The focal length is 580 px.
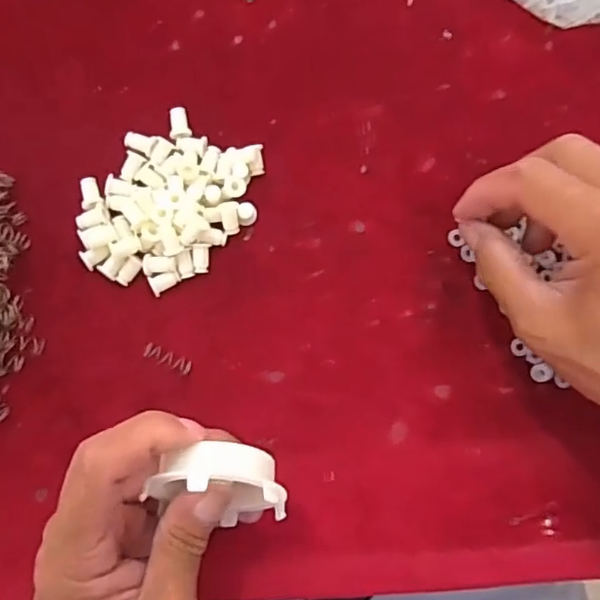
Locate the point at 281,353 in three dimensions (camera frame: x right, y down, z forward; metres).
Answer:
(-0.011, 0.027, 0.311)

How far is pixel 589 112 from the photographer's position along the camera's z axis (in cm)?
33.2

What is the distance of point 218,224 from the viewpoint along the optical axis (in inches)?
11.91

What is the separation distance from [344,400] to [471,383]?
0.07 meters

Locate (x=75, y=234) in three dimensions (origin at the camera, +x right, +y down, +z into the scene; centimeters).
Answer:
(-11.8, -3.5, 29.6)

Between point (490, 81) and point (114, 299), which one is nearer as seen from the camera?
point (114, 299)

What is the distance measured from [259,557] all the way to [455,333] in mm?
151

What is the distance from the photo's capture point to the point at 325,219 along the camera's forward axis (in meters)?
0.32

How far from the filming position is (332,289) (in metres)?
0.32

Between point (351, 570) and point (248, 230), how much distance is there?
18.0cm

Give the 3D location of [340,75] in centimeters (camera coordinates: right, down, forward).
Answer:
(2.2, -12.8, 32.3)

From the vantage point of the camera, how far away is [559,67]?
1.098 ft

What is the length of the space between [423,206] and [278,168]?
8.3 centimetres

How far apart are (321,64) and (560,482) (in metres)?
0.26

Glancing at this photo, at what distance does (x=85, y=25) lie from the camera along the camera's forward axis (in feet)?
1.01

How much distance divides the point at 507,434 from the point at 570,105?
0.608 ft

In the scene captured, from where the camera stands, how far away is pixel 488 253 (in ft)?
0.92

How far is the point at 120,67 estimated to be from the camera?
0.31 meters

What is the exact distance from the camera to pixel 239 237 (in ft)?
1.02

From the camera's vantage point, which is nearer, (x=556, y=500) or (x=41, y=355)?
(x=41, y=355)
